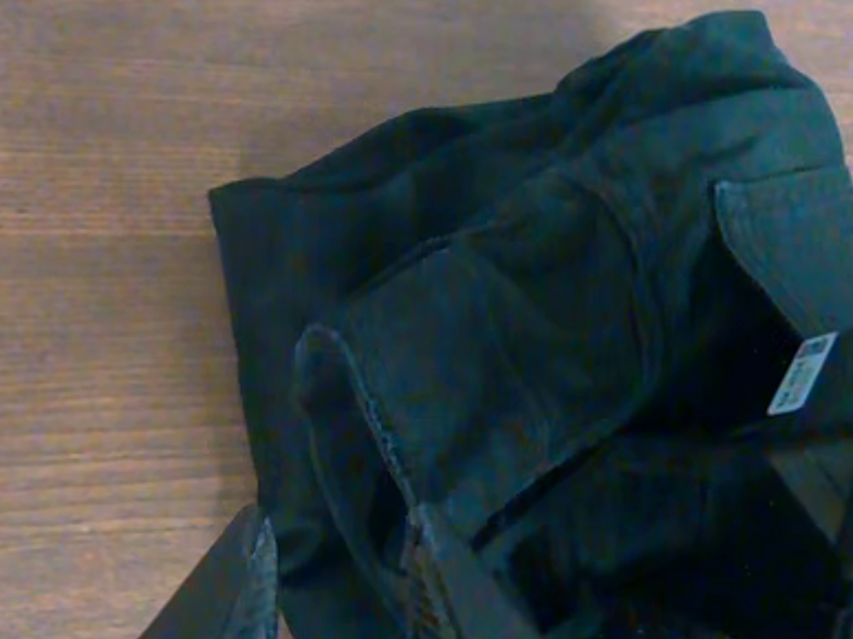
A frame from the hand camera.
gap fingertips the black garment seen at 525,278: 11.4 cm
